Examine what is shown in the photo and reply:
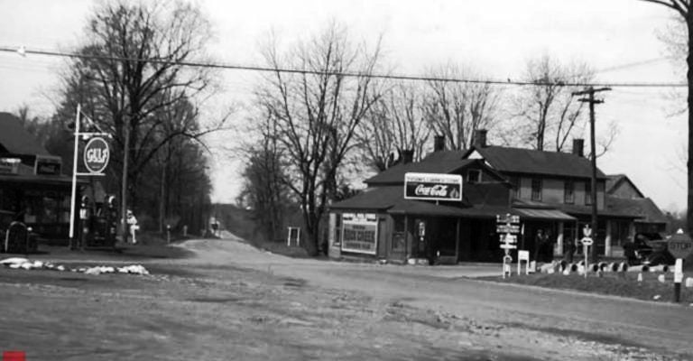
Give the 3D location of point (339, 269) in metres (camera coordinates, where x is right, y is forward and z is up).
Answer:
(-0.28, 36.81, -3.70)

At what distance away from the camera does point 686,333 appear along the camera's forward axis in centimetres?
1792

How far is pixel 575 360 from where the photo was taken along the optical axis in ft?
41.7

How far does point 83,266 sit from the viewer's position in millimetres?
28297

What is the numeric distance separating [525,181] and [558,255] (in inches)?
262

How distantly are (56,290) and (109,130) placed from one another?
150 ft

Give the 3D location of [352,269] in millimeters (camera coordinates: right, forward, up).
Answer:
(249, 37500, -3769)

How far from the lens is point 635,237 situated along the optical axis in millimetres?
50312

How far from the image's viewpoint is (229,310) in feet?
52.2

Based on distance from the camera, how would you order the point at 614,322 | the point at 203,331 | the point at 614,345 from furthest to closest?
the point at 614,322 > the point at 614,345 > the point at 203,331

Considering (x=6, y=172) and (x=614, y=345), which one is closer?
(x=614, y=345)

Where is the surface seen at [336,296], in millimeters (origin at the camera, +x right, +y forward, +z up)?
(-252, 21438, -2811)

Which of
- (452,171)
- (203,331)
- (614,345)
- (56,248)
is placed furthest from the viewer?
(452,171)

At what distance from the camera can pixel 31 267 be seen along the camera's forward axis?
24.8 m

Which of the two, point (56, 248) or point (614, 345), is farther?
point (56, 248)

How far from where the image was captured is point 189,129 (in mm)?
66688

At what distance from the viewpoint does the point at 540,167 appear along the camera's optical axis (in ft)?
220

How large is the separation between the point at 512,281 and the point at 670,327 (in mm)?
14811

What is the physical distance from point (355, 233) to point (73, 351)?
45268 mm

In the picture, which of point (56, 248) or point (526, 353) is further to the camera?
point (56, 248)

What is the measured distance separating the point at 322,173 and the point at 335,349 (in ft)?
203

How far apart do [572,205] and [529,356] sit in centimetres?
5657

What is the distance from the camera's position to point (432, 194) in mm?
51500
